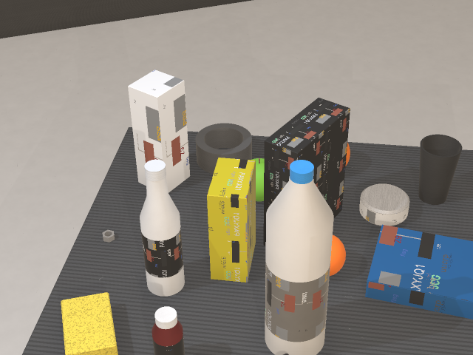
Q1. Length of the straight line joining the bottle seen at column 168, row 333 and the box seen at column 232, row 219?
A1. approx 21cm

Q2. What's the spatial distance between pixel column 438, row 184 and pixel column 269, row 63?
A2. Looks like 243cm.

Q3. Pick the nearer of the box seen at column 232, row 219 and pixel column 116, row 143.
A3. The box seen at column 232, row 219 is the nearer one.

